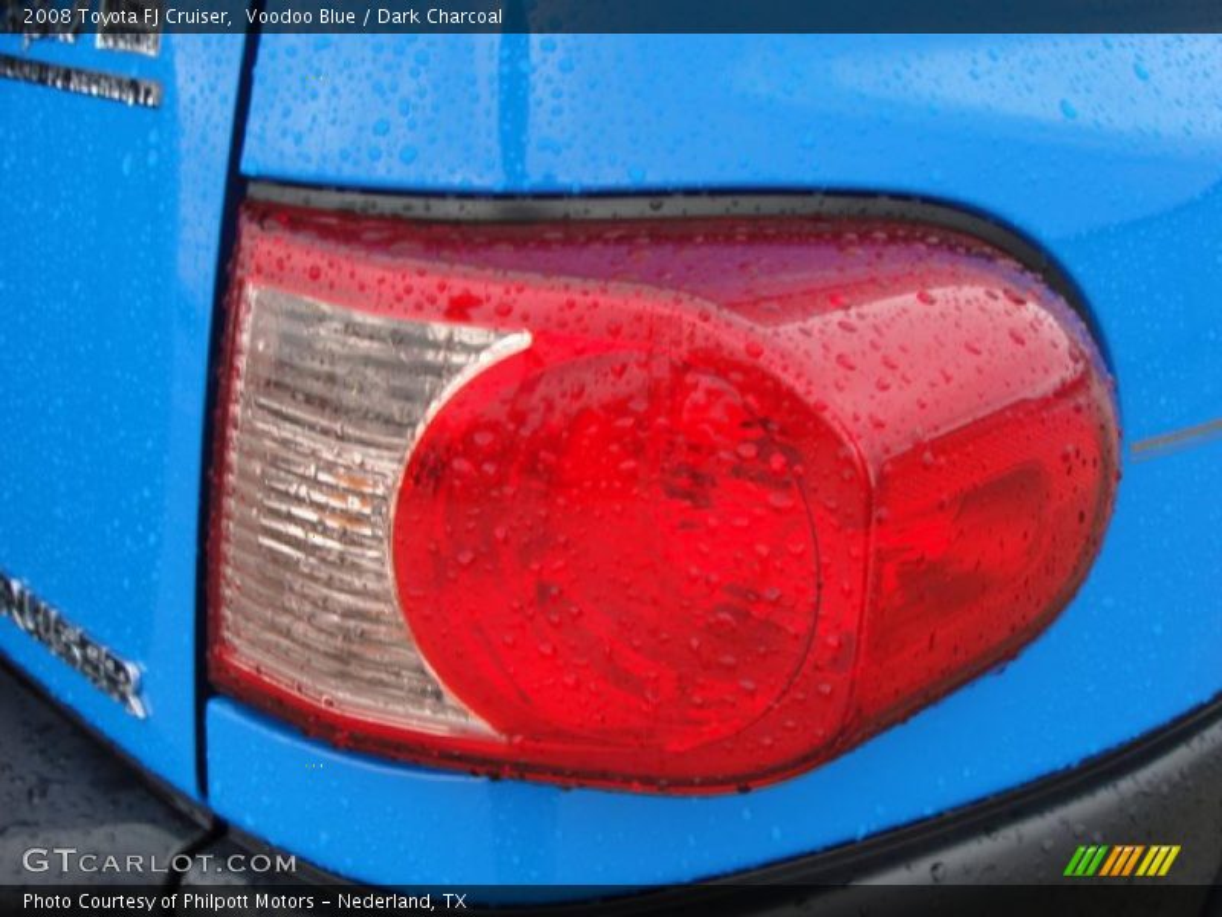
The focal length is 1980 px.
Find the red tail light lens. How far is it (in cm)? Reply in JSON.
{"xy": [639, 486], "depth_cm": 70.9}
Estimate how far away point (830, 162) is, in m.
0.741
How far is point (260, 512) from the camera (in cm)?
77.6
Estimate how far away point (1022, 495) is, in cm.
74.8
